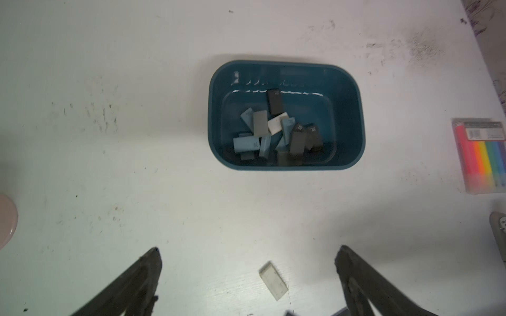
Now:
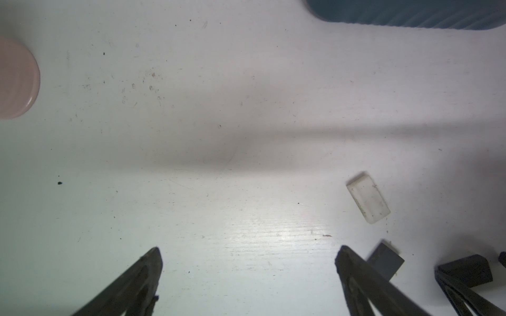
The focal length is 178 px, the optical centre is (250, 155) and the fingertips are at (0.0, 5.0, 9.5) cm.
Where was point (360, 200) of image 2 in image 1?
[267, 284]
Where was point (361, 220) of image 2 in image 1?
[271, 298]
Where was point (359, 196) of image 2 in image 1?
[266, 281]
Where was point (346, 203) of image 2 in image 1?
[260, 287]
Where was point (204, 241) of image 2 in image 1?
out of view
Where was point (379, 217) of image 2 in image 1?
[281, 295]
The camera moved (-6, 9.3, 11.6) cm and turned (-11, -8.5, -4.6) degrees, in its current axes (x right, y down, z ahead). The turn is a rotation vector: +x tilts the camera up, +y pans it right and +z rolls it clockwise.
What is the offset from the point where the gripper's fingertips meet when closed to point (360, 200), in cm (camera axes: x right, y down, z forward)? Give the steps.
Same point in image 1: (267, 284)
Lens distortion: small
With the camera's turn undone = (267, 284) rotated by (11, 8.5, 4.6) degrees = (283, 241)
Shift in x = 283 − 360 = -77 px
Pixels from centre = 283 − 250 = 33 px
Depth = (focal length × move right − pixels from centre × move ahead) / shift = (178 × (-6) − 33 × 11.6) / (-77) = (-1068 − 382.8) / (-77) = -1450.8 / (-77) = 18.8 cm
Right of the camera ≈ 11.7 cm
Down from the camera ≈ 4.5 cm
From the fingertips = (right, down, depth) − fingertips = (11.7, 4.5, 18.8) − (0.0, 5.0, 9.5) = (11.7, -0.5, 9.3) cm
Between the fingers? no
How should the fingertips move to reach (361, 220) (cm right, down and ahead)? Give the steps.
Same point in image 1: (271, 298)
Lens distortion: small
With the camera's turn undone = (271, 298) rotated by (11, 8.5, 4.6) degrees = (285, 253)
Shift in x = 285 − 361 = -76 px
Pixels from centre = 285 − 250 = 35 px
Depth = (focal length × move right − pixels from centre × move ahead) / shift = (178 × (-6) − 35 × 11.6) / (-76) = (-1068 − 406) / (-76) = -1474 / (-76) = 19.4 cm
Right of the camera ≈ 12.1 cm
Down from the camera ≈ 6.7 cm
From the fingertips = (right, down, depth) − fingertips = (12.1, 6.7, 19.4) − (0.0, 5.0, 9.5) = (12.1, 1.7, 9.9) cm
Between the fingers? no
